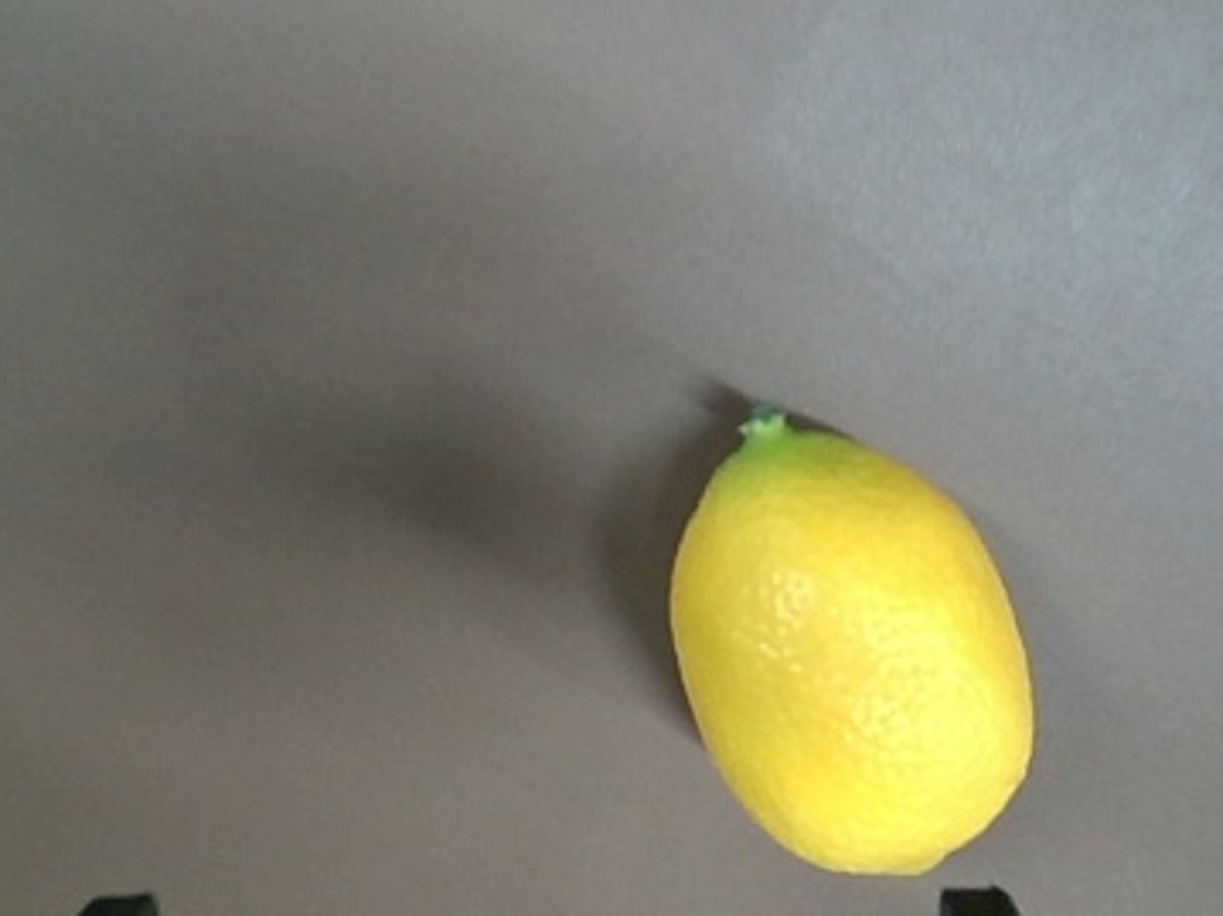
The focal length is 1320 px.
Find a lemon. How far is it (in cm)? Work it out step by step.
Location: (856, 655)
Endpoints: (671, 571), (1030, 751)
Size in the image = sqrt((1030 - 671)^2 + (751 - 571)^2) = 402 px
Physical size: about 7.3 cm
Distance from the camera = focal length * physical size / size in the image = 1320 * 7.3 / 402 = 24.0 cm
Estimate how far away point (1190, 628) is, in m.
0.276
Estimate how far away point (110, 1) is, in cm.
26.1
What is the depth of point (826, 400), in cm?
27.0
